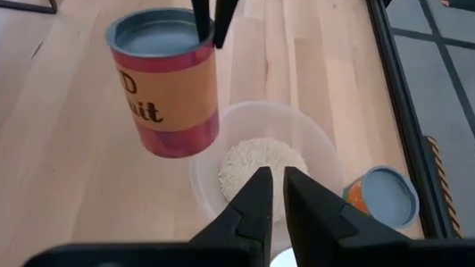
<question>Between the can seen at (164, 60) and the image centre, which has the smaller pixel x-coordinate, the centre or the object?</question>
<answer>the object</answer>
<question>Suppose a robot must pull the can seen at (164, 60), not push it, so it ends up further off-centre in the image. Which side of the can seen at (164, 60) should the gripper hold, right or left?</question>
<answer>left</answer>
